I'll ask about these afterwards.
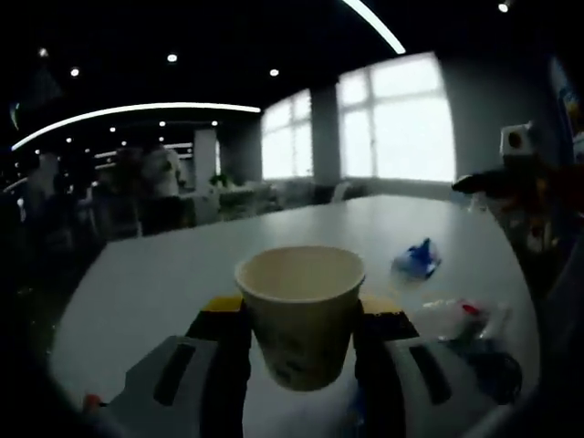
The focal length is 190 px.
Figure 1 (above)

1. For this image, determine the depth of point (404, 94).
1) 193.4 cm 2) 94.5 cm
1
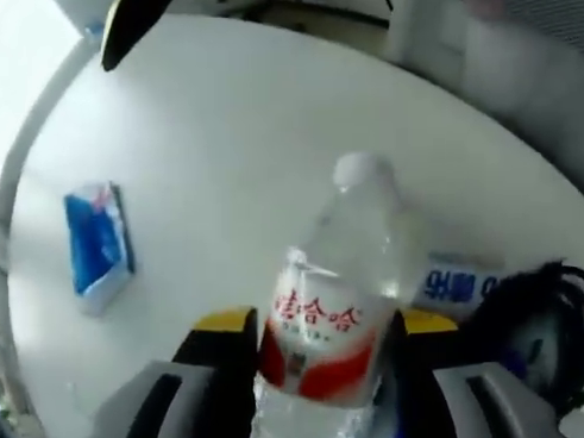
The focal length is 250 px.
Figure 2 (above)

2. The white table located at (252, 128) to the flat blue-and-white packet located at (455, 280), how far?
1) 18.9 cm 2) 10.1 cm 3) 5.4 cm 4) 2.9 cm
1
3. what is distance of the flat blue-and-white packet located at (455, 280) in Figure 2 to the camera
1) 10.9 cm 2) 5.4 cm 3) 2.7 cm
1
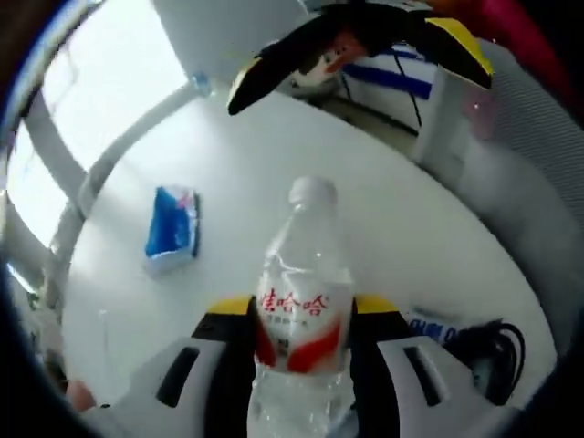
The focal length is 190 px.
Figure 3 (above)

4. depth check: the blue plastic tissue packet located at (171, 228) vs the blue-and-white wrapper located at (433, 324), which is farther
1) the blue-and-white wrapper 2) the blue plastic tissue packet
2
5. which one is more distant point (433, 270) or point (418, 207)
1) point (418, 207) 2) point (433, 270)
1
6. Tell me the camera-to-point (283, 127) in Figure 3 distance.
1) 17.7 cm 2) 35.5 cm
2
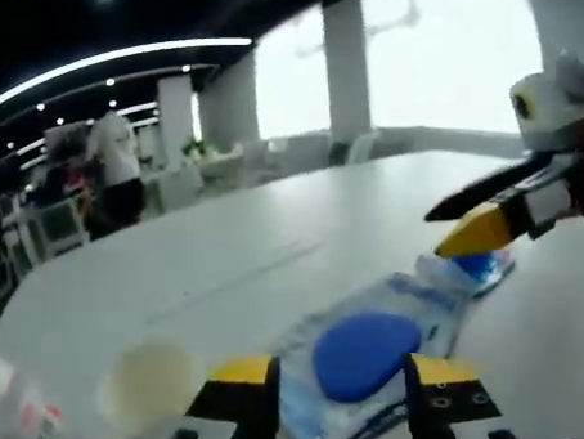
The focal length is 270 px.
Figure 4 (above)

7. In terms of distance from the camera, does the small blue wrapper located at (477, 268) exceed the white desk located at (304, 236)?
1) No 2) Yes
1
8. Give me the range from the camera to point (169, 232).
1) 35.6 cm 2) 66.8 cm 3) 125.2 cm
2
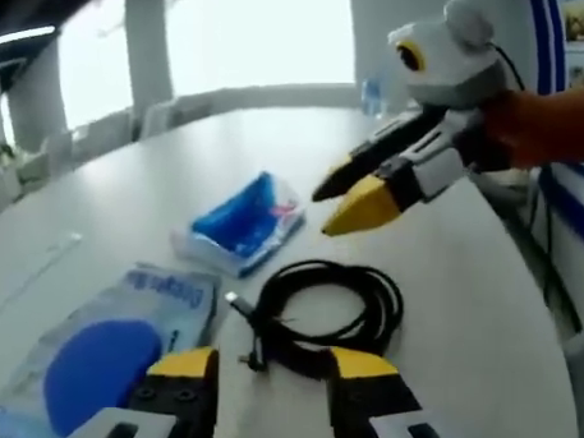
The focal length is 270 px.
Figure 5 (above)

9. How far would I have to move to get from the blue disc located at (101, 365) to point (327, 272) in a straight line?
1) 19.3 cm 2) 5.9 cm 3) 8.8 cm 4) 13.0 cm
1
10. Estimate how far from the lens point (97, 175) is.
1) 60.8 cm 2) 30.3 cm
1
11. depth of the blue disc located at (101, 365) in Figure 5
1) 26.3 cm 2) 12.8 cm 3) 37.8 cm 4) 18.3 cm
2
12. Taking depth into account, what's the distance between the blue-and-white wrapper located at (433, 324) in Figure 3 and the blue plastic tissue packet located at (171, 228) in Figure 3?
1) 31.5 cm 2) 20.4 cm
1
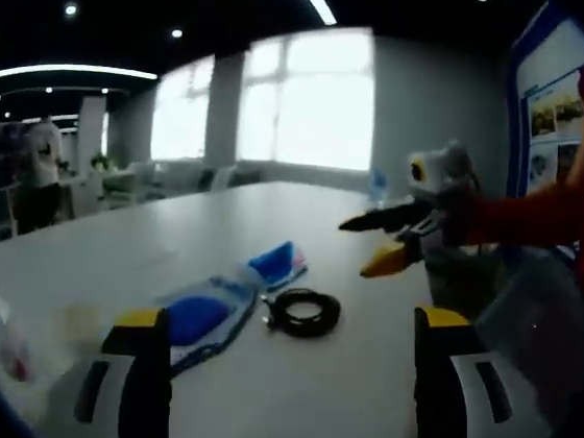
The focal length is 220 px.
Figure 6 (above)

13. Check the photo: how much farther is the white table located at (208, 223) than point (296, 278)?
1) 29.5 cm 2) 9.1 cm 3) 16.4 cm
1
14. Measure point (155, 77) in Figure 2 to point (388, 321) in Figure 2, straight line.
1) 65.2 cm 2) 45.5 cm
2
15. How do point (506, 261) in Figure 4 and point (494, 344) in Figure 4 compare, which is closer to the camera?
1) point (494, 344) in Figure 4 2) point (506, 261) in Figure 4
1
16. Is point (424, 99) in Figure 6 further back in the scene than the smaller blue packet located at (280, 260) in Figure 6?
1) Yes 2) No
1
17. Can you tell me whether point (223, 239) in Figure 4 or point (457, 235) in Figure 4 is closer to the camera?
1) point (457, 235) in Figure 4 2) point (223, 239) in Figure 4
1
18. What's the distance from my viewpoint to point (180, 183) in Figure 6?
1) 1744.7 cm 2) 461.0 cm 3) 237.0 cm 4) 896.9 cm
3
